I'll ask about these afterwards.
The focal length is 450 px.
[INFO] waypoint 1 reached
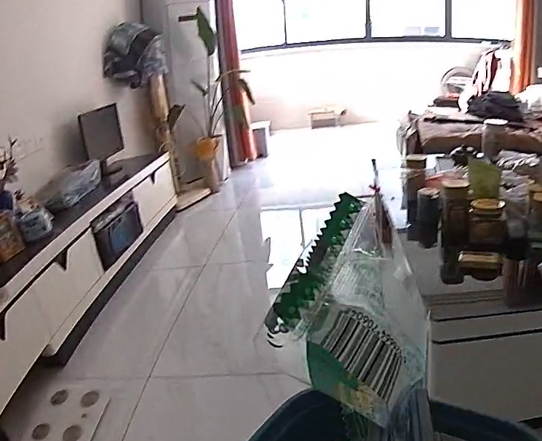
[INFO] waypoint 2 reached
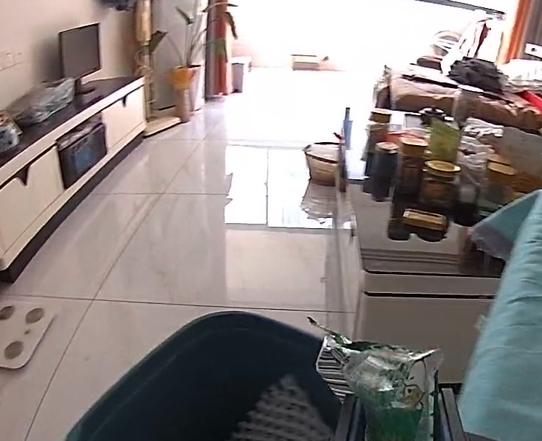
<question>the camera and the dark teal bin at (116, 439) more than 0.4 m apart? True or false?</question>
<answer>False</answer>
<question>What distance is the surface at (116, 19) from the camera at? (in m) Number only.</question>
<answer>2.85</answer>
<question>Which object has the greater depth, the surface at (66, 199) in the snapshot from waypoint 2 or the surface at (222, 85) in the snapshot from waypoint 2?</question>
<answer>surface at (222, 85) in the snapshot from waypoint 2</answer>
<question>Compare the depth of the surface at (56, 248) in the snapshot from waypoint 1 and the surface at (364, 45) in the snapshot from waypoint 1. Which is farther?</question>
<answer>surface at (364, 45) in the snapshot from waypoint 1</answer>
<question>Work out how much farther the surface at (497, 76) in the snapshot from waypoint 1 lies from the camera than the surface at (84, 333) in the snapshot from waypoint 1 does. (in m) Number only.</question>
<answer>1.74</answer>
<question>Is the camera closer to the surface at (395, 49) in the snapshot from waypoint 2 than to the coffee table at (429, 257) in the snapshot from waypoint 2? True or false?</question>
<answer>False</answer>
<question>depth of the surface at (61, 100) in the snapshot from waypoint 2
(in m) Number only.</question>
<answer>2.09</answer>
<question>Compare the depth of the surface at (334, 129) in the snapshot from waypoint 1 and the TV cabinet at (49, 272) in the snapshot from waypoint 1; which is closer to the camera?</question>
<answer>TV cabinet at (49, 272) in the snapshot from waypoint 1</answer>
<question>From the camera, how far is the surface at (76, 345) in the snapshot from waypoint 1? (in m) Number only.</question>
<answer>1.66</answer>
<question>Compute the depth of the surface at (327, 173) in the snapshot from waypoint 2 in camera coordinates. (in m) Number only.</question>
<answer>2.16</answer>
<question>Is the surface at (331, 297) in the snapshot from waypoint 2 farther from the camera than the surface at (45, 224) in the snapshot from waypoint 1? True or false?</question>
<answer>False</answer>
